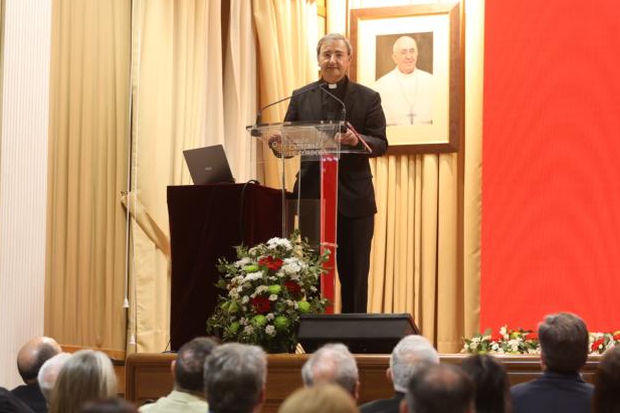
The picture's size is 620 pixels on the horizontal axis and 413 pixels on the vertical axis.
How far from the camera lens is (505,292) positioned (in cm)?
1514

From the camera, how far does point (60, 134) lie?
43.1 ft

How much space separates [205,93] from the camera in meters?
15.1

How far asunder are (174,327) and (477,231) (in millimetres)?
5714

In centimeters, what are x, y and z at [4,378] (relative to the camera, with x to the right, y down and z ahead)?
(-187, 105, 1165)

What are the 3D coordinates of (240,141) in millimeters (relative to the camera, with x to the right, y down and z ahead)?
(-566, -533, 15511)

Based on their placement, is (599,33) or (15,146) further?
(599,33)

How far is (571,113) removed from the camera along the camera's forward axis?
15117 mm

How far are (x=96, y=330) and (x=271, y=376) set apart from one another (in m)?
4.79

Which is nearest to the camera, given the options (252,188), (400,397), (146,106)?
(400,397)

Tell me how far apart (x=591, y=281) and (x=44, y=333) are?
176 inches

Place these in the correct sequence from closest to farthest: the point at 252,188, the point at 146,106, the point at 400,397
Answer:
the point at 400,397, the point at 252,188, the point at 146,106

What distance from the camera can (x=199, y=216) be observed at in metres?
10.6

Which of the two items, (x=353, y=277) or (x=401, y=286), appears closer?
(x=353, y=277)

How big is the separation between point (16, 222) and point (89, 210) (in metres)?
1.58

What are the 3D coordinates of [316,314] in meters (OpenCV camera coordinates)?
(0.03, 0.55, 9.79)

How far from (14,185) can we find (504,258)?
4.69m

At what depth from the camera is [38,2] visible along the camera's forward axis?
40.9 feet

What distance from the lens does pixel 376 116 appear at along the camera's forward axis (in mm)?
11022

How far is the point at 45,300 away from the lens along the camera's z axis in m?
12.8

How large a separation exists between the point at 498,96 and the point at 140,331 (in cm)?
362

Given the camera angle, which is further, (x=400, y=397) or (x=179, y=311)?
(x=179, y=311)

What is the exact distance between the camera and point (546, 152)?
49.8 ft
